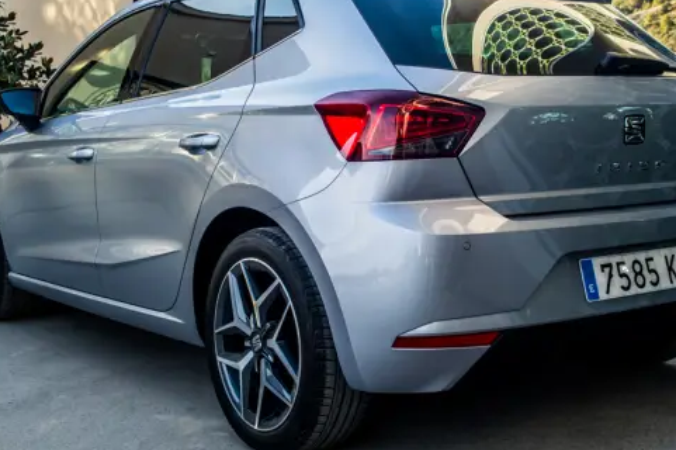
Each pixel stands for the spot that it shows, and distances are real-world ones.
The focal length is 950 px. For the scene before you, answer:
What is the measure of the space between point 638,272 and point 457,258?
0.62 meters

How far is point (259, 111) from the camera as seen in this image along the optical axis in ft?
9.84

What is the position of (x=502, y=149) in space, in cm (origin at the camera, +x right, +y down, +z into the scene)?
(46, -21, 261)

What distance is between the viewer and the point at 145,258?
3.58 m

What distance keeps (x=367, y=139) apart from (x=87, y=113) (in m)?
1.92

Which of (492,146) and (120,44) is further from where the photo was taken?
(120,44)

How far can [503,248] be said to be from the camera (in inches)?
99.9

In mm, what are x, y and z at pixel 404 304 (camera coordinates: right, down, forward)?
(175, 210, 2517)

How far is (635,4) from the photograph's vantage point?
43076 millimetres

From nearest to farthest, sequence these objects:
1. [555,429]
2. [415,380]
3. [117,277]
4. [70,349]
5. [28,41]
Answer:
[415,380], [555,429], [117,277], [70,349], [28,41]

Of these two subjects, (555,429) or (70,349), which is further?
(70,349)

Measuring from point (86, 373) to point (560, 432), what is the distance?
2048 mm

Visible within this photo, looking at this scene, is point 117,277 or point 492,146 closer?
point 492,146

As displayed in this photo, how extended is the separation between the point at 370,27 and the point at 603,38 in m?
0.80

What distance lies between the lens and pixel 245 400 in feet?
10.2

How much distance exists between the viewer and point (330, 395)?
2782 mm

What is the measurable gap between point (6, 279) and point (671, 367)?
3.26 metres

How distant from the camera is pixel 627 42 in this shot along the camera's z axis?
123 inches

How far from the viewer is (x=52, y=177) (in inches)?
168

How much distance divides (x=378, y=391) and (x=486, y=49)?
104 centimetres

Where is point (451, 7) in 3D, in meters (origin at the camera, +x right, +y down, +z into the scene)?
(0.35, -0.68, 2.93)

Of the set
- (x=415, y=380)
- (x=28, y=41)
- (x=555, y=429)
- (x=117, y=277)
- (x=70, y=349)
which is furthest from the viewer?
(x=28, y=41)

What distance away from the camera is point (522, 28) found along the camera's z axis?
2911 millimetres
